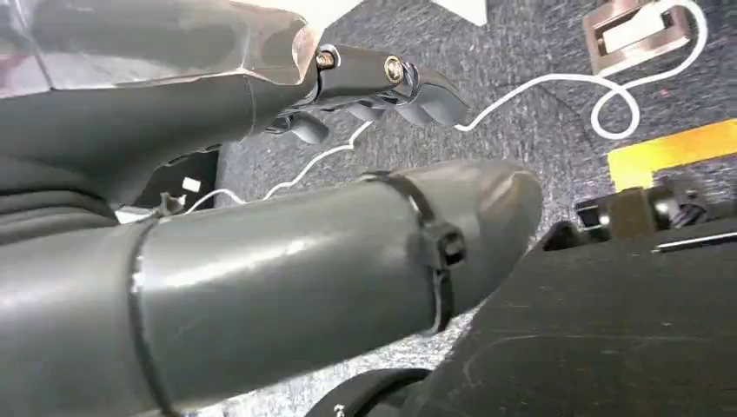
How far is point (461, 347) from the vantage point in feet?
0.318

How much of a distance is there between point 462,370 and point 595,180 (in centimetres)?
51.6

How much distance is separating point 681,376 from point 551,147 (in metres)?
0.554

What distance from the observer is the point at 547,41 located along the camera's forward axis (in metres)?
0.591

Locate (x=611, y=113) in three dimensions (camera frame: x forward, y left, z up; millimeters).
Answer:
(509, -327, 134)

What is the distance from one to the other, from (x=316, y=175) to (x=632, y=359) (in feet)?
2.976

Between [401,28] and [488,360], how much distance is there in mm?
871

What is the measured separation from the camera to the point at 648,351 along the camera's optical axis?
70 millimetres

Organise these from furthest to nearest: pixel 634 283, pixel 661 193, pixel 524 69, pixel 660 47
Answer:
pixel 524 69
pixel 660 47
pixel 661 193
pixel 634 283

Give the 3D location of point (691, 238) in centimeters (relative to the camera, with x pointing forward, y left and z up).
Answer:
(10.9, -9.4, -0.8)

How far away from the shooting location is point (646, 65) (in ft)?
1.608

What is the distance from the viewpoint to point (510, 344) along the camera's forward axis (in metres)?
0.090

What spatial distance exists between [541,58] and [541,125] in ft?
0.374

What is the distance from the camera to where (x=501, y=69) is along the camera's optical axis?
639mm

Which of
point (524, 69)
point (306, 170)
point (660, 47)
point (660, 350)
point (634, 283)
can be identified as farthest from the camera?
point (306, 170)

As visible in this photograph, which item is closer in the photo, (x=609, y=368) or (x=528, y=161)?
(x=609, y=368)

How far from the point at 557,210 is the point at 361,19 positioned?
0.695m

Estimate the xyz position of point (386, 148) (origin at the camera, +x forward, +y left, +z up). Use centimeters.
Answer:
(79.5, -2.5, 13.1)

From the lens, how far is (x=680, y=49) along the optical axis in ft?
1.530

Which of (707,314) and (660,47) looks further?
(660,47)

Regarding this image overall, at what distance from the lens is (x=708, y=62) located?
44.8 centimetres

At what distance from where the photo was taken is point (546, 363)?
78 millimetres

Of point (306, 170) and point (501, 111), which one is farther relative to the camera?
point (306, 170)
